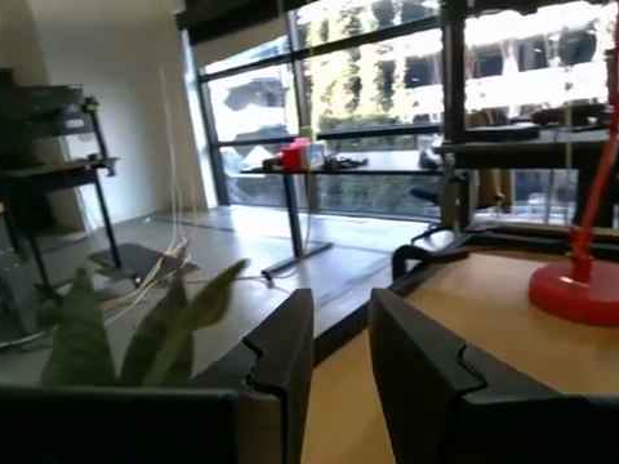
- point <511, 38> vs point <190, 241> farther: point <190, 241>
- real distance point <31, 94> to point <34, 56> (feet): 7
- point <4, 226> camera depth (feet): 9
- point <34, 56> z-depth (feet): 14
- front-most of point <550, 312>, point <31, 94>: point <550, 312>
